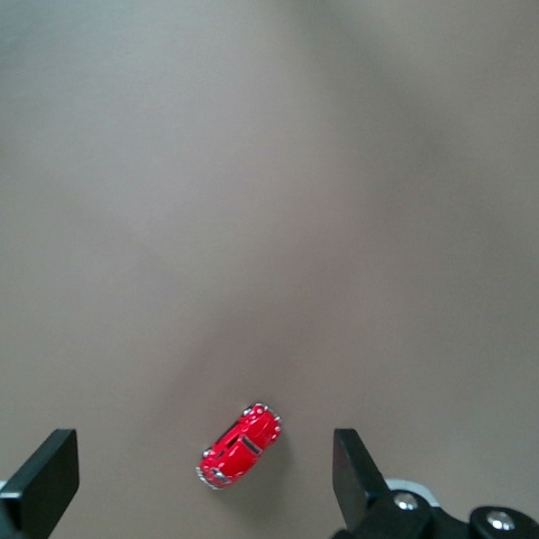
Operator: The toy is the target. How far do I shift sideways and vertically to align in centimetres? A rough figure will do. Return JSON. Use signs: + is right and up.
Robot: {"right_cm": 2, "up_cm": -16}
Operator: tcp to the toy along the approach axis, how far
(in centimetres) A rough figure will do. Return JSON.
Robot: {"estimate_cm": 32}
